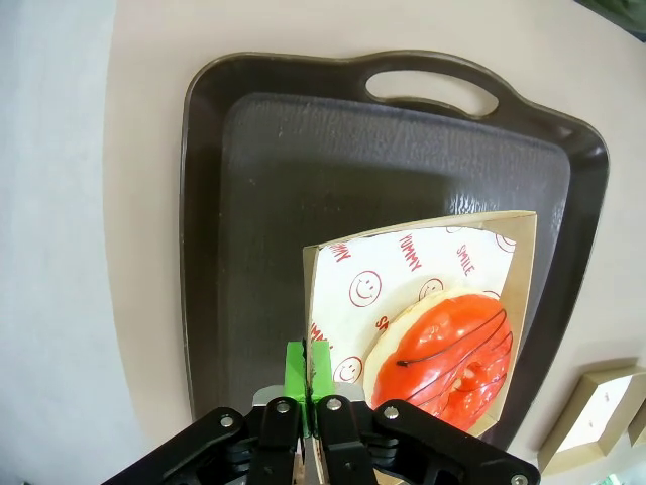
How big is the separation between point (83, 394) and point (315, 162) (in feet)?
5.298

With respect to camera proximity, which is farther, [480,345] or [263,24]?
[263,24]

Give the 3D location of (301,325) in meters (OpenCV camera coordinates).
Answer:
(-0.011, 0.056, 0.265)

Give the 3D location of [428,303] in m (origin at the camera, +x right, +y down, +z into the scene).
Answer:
(0.052, 0.025, 0.164)

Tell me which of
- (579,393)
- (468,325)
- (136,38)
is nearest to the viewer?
(468,325)

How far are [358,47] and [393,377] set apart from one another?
19.4 cm

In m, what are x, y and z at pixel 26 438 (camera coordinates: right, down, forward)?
(-1.628, 1.056, 1.386)

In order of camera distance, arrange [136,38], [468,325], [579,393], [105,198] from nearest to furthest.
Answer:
[468,325] < [136,38] < [105,198] < [579,393]

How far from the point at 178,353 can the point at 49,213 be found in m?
1.149

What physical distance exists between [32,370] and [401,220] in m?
1.765

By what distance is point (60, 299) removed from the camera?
1143 mm

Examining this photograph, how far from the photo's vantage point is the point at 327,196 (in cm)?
23.6

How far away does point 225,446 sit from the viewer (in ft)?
0.289

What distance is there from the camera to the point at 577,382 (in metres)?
0.308

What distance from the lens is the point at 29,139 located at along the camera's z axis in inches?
37.81

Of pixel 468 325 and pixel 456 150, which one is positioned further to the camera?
pixel 456 150

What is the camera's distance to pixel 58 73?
903 millimetres

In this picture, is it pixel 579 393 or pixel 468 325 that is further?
pixel 579 393

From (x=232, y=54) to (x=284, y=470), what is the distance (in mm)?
207

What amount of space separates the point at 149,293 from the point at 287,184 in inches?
5.16

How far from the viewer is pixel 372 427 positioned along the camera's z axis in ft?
0.315

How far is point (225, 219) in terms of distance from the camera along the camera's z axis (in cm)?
23.8

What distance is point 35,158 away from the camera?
982 mm
